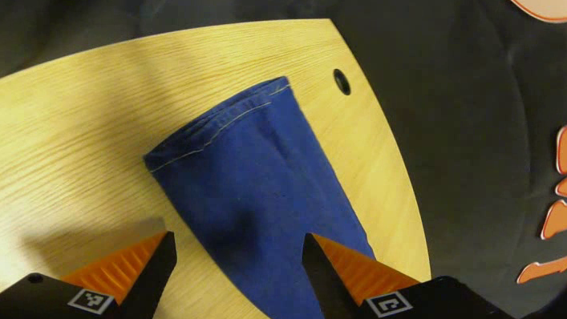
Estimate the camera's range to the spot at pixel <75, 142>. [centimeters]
14.1 centimeters
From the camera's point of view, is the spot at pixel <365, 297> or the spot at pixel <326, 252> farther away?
The spot at pixel <326, 252>
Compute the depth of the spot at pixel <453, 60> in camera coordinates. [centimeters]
39.9 centimeters
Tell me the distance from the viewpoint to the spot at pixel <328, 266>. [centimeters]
11.8 centimeters
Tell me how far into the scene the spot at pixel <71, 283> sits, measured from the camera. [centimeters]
6.7 centimeters
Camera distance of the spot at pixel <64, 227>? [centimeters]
12.4 centimeters
